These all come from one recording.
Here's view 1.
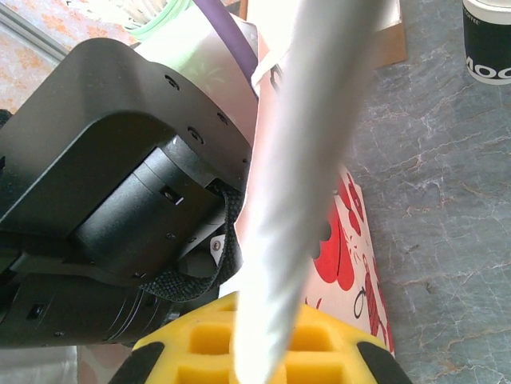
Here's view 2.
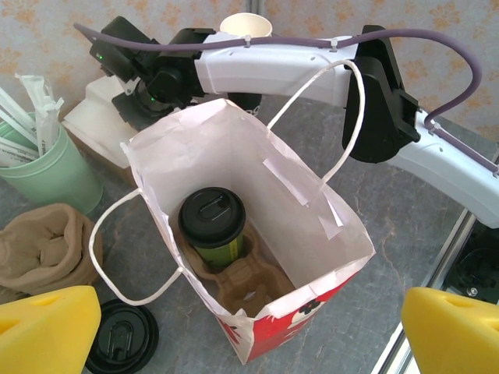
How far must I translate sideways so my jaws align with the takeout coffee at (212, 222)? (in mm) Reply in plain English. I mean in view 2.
Roughly 47 mm to the left.

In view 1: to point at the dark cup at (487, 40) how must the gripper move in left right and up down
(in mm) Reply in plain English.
The offset is 193 mm to the right and 71 mm up.

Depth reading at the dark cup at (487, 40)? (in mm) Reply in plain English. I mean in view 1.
Close to 262 mm.

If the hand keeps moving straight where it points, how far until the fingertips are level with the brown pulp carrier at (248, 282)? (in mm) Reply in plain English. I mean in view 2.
It's 268 mm.

